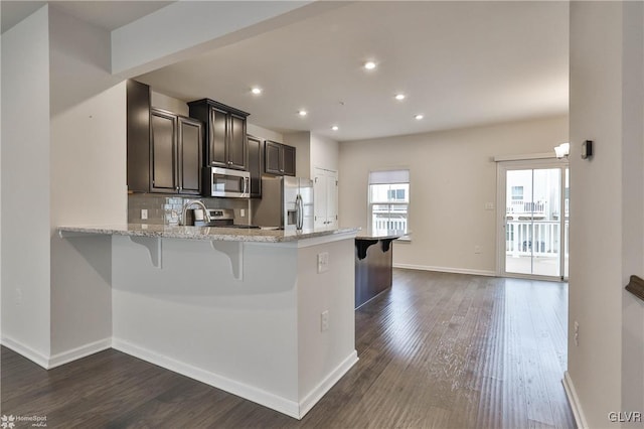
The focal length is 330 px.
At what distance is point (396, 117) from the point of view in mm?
5242

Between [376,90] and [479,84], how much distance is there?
116cm

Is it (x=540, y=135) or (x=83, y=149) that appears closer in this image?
(x=83, y=149)

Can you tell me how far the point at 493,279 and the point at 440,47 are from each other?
160 inches

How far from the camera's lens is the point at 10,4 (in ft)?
7.78

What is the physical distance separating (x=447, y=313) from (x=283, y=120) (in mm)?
3765

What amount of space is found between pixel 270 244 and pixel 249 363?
29.9 inches

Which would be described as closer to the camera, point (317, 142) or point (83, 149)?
point (83, 149)

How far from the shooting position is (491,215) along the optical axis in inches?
230

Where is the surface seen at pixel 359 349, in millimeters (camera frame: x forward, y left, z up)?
(2725, -308, -1104)

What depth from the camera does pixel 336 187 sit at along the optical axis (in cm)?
717

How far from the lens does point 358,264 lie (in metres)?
4.04

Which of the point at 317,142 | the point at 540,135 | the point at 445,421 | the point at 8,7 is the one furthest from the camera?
the point at 317,142

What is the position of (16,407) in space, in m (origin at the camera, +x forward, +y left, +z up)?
(1.92, 1.76, -1.11)

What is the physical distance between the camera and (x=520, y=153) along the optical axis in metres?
5.55

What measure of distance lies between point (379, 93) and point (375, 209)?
317 cm

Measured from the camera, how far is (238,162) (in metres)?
4.93

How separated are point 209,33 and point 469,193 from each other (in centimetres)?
516

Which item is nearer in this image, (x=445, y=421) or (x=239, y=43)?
(x=445, y=421)

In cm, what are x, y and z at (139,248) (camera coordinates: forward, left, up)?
(260, 142, -26)

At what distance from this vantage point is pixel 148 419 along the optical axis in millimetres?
1821

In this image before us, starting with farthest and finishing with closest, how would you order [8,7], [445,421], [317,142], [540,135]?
[317,142] → [540,135] → [8,7] → [445,421]

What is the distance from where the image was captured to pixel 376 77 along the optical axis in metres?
3.65
